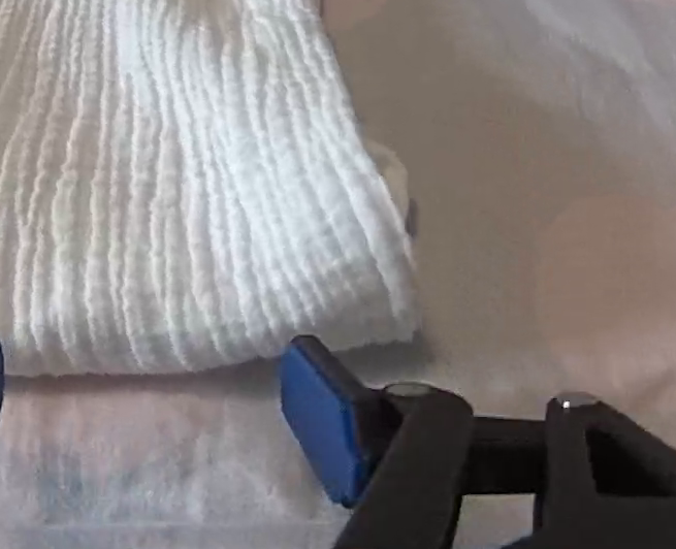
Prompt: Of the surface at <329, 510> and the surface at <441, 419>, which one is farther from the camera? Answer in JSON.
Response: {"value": "surface at <329, 510>"}

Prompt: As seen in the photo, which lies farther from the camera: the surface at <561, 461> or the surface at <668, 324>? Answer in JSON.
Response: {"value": "surface at <668, 324>"}

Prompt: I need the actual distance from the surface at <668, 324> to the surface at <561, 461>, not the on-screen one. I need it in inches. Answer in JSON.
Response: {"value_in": 5.4}

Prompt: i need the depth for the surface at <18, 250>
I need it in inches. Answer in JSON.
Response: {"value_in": 7.6}

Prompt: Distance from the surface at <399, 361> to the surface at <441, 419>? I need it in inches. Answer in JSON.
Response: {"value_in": 4.0}

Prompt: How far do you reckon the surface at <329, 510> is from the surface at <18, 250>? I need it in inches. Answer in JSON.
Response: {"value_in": 4.2}

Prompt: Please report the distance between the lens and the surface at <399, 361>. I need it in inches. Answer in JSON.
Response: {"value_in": 7.7}

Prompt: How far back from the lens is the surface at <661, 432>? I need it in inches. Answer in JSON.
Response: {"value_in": 7.2}

